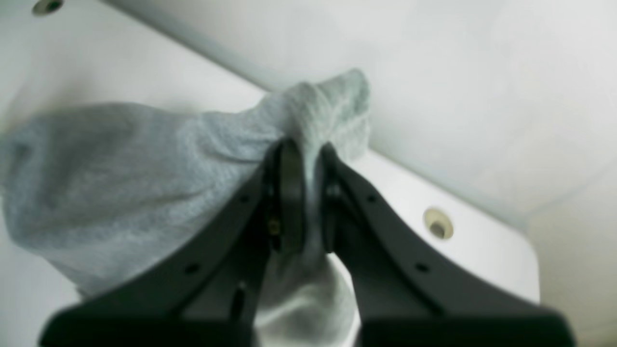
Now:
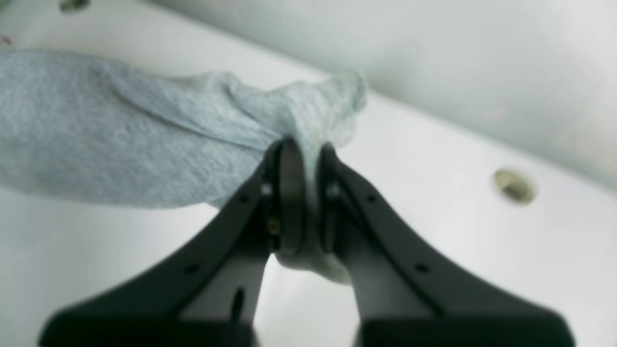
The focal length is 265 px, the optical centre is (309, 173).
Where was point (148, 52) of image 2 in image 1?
[122, 65]
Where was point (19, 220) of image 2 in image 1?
out of view
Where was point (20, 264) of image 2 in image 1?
out of view
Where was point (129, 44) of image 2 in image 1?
[102, 54]
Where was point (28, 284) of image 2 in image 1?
out of view
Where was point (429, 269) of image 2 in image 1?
on the gripper
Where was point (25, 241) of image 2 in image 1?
out of view
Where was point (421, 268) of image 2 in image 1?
on the gripper
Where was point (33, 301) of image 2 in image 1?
out of view
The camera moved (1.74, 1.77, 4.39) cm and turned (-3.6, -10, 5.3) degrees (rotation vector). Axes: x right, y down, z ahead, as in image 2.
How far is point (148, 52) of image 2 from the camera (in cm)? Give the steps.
Same point in image 1: (122, 65)
Lens distortion: small
Corrected for the turn = (122, 65) rotated by (3.6, 10, -5.3) degrees = (172, 72)
Disparity in x = 172 - 148 = 24 px
Pixels from centre = 172 - 309 = -137 px
Depth = (focal length * move right - pixels from centre * move ahead) / disparity = (265 * 1.74 - (-137) * 4.39) / 24 = (461.1 - (-601.43)) / 24 = 1062.53 / 24 = 44.3 cm
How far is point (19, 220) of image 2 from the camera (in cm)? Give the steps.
Same point in image 1: out of view, so can't triangulate
Depth: about 31.9 cm
